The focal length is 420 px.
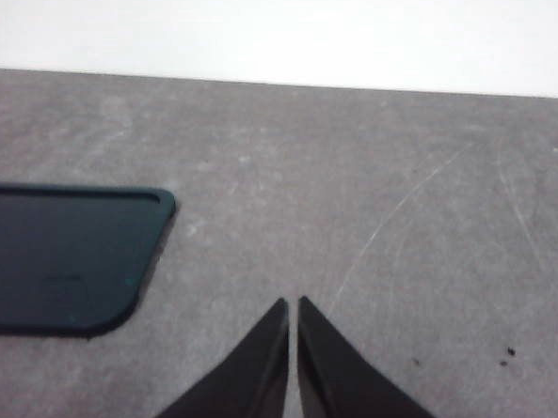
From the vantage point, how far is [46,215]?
1.162 ft

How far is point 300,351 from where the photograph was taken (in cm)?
10.7

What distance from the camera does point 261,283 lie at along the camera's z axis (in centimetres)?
30.1

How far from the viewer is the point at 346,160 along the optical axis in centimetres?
47.0

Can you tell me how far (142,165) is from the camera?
44.0 centimetres

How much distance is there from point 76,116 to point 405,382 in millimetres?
493

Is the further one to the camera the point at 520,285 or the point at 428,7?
the point at 428,7

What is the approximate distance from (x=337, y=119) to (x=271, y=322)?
497mm

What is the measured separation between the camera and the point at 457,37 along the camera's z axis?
2.123ft

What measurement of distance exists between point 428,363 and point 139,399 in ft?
0.53

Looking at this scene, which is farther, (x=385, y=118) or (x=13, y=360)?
(x=385, y=118)

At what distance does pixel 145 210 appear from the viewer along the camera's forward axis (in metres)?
0.36

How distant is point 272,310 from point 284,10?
619mm

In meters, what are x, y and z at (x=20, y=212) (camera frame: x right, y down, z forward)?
(-0.212, 0.003, 0.355)

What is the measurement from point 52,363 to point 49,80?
546mm

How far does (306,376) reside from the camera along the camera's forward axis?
101mm

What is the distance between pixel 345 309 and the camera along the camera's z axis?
28.3 cm

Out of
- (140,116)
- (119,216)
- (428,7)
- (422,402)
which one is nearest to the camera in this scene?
(422,402)

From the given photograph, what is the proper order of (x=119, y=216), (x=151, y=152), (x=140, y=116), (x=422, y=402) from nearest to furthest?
(x=422, y=402)
(x=119, y=216)
(x=151, y=152)
(x=140, y=116)

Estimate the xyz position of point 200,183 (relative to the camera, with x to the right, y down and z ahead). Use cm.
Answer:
(-7.6, -2.5, 41.5)

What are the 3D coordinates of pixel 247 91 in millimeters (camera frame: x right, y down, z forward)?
(-48, -181, 656)

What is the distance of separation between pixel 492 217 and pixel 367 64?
0.38m

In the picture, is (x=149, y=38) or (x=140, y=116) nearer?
(x=140, y=116)
